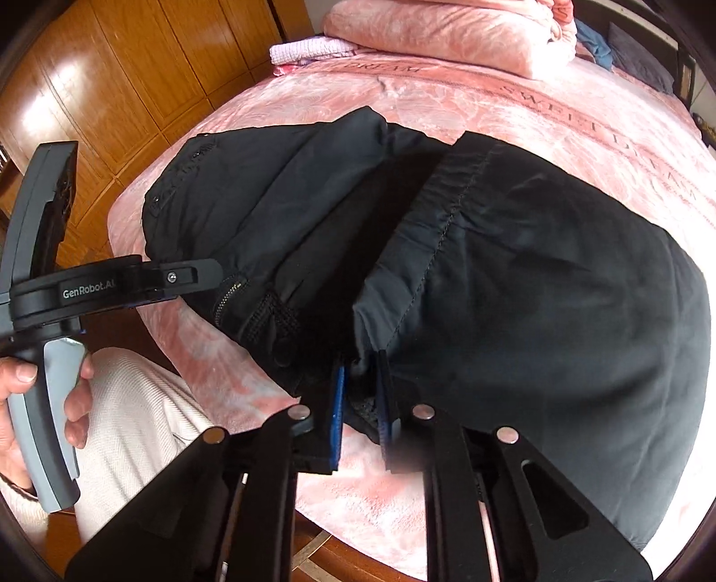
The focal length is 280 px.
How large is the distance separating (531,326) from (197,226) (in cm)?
28.9

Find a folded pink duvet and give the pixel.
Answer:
(447,35)

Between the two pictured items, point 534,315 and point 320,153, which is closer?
point 534,315

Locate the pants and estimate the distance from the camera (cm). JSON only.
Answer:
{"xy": [537, 291], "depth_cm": 12.4}

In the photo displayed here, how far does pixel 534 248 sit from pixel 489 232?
0.029 m

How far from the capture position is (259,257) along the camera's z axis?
0.196m

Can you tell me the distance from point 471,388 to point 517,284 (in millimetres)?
60

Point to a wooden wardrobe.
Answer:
(112, 80)

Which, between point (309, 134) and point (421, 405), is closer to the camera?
point (421, 405)

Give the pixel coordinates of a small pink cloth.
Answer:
(309,49)

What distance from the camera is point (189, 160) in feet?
0.980

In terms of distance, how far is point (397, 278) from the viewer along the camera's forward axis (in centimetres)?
14.1

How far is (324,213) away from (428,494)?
0.197 metres

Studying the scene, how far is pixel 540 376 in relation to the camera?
0.363 ft

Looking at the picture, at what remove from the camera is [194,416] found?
0.233 m

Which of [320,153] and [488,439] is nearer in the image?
[488,439]

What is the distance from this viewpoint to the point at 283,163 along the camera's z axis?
24.7cm

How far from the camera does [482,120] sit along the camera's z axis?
0.918 feet

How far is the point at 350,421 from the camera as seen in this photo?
0.441 feet

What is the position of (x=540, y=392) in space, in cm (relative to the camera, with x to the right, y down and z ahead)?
(8.9, 4.7, 10.8)

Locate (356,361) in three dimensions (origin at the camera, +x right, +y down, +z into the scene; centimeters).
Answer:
(-0.1, 3.1, 12.7)
